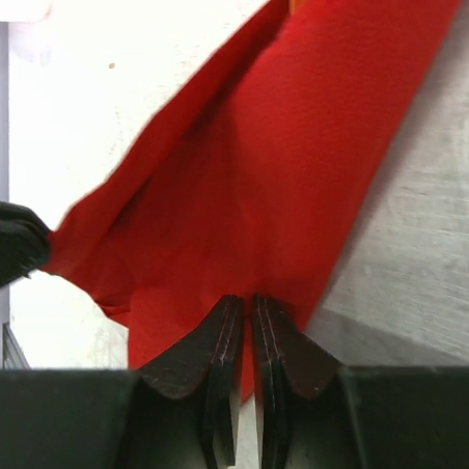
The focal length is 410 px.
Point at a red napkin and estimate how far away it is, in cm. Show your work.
Position in the image: (235, 196)
Opposite edges: (185, 85), (347, 232)
Size in the image = √((347 - 185)² + (232 - 85)²) = 219 px
True size ≈ 6.9 cm
Depth = focal length · true size / size in the image = 410 · 6.9 / 219 = 12.9 cm
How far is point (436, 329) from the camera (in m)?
0.111
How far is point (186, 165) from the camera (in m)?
0.144
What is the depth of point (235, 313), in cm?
12.1
